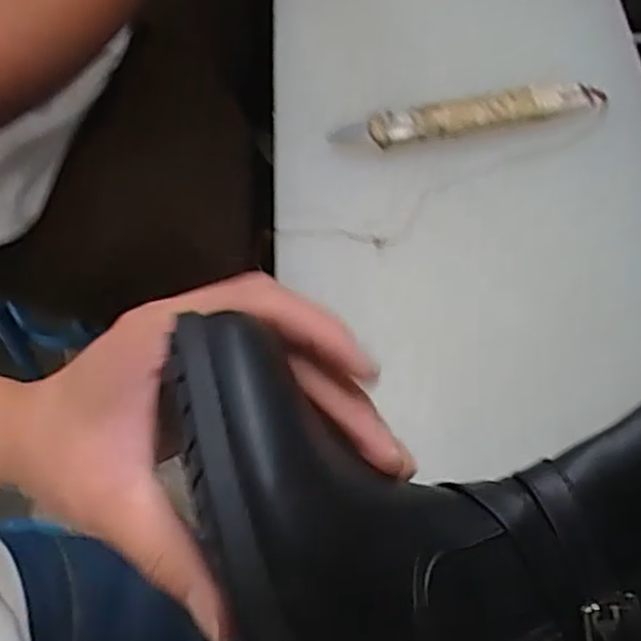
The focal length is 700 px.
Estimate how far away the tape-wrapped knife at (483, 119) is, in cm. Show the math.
Edges: (328, 140), (599, 89)
Real size parallel to the image plane ≈ 16.9 cm
Apparent size = √((599 - 328)² + (140 - 89)²) = 276 px
Distance from the camera = focal length · real size / apparent size = 700 · 16.9 / 276 = 42.9 cm
